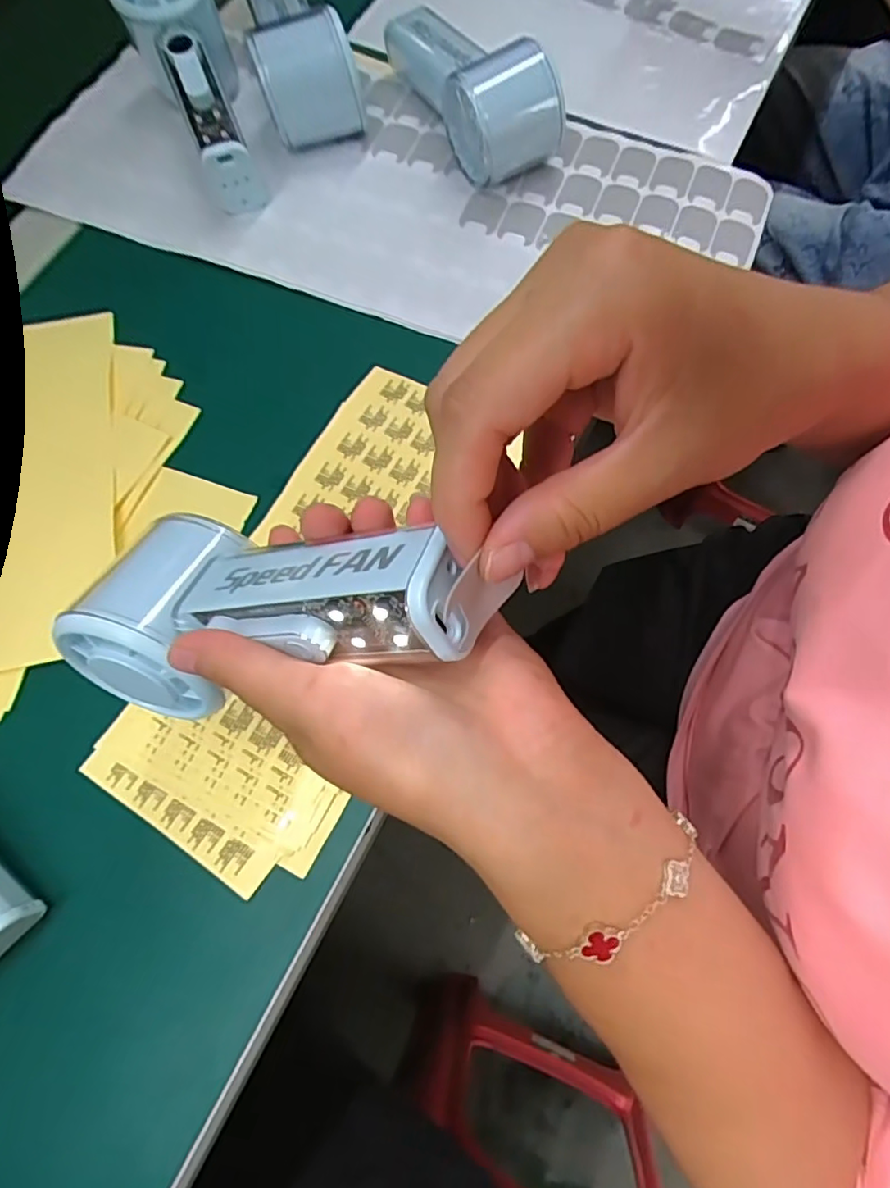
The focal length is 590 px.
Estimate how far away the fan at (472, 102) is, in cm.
37.7
